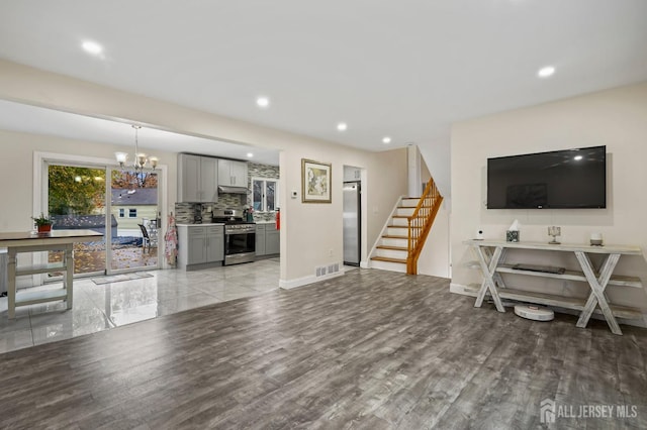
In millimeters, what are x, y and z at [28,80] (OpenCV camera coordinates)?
(-2596, -1189, 2688)

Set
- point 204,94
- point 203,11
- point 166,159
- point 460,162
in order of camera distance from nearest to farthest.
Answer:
point 203,11 < point 204,94 < point 460,162 < point 166,159

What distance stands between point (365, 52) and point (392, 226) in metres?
4.94

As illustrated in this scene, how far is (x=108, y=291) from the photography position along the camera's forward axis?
4.68m

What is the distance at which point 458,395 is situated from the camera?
2010 mm

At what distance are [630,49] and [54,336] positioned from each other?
576 centimetres

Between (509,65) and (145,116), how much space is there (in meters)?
3.69

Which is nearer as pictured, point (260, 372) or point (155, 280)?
point (260, 372)

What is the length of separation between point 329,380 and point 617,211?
3.54 meters

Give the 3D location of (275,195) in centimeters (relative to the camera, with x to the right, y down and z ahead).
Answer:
(-136, -56, 862)

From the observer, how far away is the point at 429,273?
6043mm

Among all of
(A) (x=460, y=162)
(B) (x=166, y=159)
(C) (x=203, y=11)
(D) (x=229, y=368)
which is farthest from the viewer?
(B) (x=166, y=159)

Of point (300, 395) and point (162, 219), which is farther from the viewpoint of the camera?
point (162, 219)

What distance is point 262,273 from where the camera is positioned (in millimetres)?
6113

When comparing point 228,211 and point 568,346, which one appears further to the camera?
point 228,211

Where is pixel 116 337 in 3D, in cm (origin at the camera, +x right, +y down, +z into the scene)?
(-201, 120, 297)

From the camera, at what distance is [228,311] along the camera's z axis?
3.75 metres

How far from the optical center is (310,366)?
2398mm

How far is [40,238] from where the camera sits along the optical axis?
347cm

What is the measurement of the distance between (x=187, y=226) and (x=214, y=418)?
5.10 metres

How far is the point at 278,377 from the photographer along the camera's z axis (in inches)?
88.7

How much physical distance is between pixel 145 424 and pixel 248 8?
2604mm

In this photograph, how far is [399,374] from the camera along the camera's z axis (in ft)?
7.42
